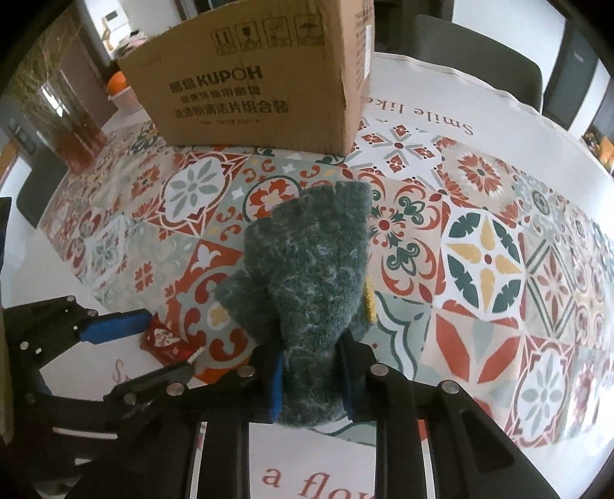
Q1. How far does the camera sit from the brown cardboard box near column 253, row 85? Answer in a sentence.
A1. The range from the camera to the brown cardboard box near column 253, row 85 is 0.142 m.

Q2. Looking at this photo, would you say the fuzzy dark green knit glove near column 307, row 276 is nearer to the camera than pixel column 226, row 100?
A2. Yes.

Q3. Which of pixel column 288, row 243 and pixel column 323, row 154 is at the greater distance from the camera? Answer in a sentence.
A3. Of the pair pixel column 288, row 243 and pixel column 323, row 154, the one farther out is pixel column 323, row 154.

